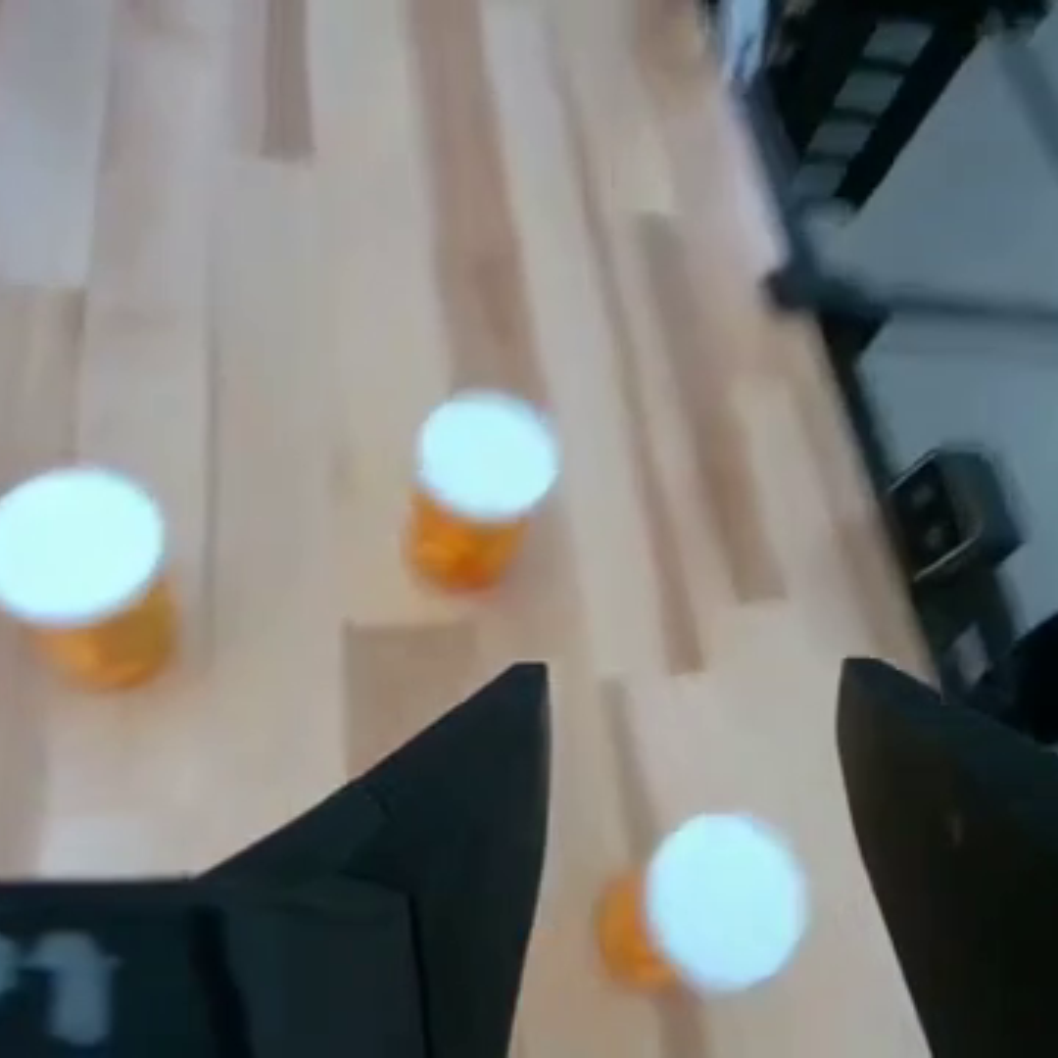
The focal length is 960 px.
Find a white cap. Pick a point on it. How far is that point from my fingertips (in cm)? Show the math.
Where the fingertips would meet: at (706, 704), depth: about 11.0 cm
White cap: at (724, 886), depth: about 26.1 cm
Ahead = object depth - fingertip depth = 26.1 - 11.0 = 15.1 cm
Right of the fingertips: about 1.9 cm
Down from the fingertips: about 7.7 cm
Straight-line distance = sqrt(ahead^2 + right^2 + down^2) = sqrt(15.1^2 + 1.9^2 + 7.7^2) = 17.1 cm
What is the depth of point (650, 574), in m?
0.379
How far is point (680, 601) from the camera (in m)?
0.378
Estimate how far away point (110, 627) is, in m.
0.263
